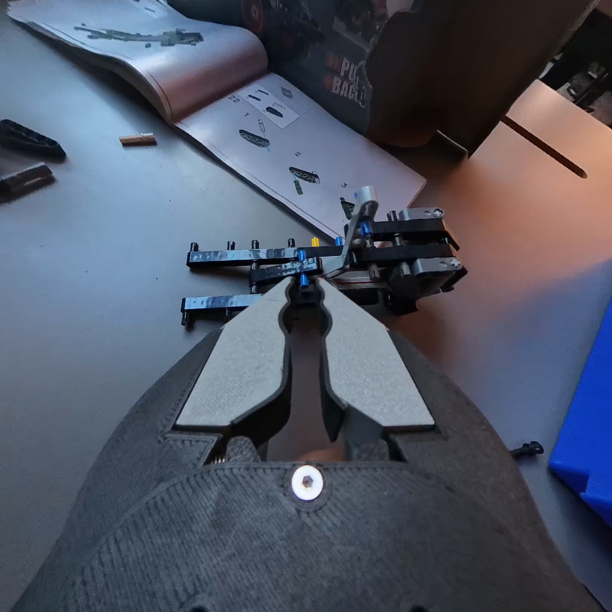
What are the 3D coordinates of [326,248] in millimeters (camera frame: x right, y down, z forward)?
(13, -36, 162)

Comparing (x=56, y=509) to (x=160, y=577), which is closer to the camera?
(x=160, y=577)

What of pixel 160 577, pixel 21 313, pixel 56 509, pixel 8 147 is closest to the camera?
pixel 160 577

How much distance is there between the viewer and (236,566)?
0.04 meters

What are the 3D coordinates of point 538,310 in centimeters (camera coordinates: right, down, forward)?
(19.4, 0.4, 21.6)

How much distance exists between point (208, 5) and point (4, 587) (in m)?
0.43

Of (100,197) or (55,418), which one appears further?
(100,197)

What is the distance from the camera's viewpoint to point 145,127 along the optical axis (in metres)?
0.20

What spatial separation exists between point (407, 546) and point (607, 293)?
1.102 feet

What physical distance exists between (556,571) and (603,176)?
0.48 meters

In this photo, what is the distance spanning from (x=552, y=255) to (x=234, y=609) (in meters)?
0.34

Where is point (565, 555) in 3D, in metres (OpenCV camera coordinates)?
(0.148, 0.142, 0.148)

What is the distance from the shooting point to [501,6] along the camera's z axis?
0.567 feet

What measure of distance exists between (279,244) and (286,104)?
15.7cm

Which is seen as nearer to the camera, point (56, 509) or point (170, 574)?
point (170, 574)

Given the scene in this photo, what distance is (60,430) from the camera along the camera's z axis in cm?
12.4

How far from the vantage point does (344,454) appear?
5.67 inches

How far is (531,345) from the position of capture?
20.1 cm

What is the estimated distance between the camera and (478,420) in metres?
0.07

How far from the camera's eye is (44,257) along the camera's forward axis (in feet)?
0.50

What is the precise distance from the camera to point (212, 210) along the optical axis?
189mm

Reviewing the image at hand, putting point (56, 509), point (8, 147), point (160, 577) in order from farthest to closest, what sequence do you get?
1. point (8, 147)
2. point (56, 509)
3. point (160, 577)

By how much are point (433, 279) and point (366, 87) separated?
0.18 m
